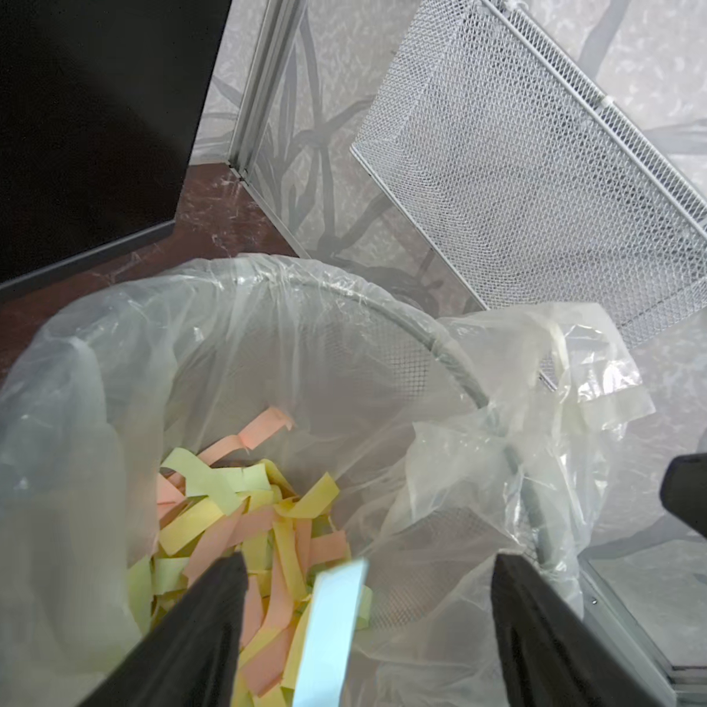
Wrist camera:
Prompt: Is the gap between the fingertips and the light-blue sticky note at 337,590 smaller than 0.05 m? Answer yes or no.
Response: No

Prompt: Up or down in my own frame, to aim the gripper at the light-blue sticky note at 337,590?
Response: Down

